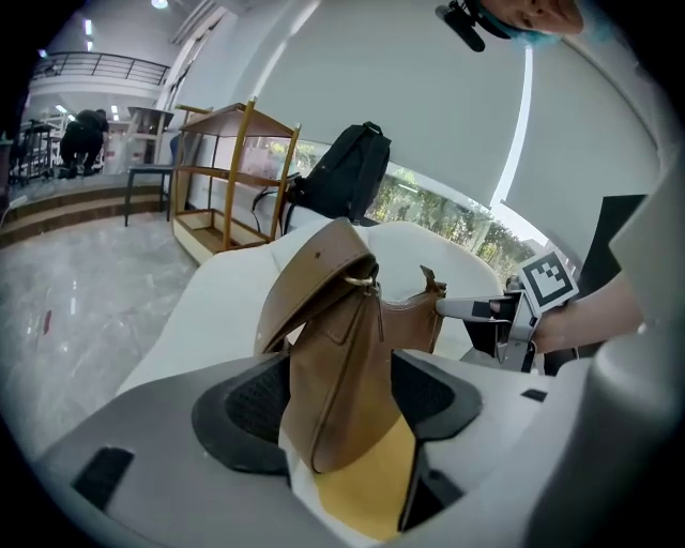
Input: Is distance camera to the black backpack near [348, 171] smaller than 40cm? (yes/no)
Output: No
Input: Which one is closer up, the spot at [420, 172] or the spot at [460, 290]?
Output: spot at [460, 290]
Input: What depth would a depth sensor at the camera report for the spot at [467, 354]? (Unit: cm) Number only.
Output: 34.4
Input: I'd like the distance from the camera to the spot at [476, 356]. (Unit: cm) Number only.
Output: 33.0
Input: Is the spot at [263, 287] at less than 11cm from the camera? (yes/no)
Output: No
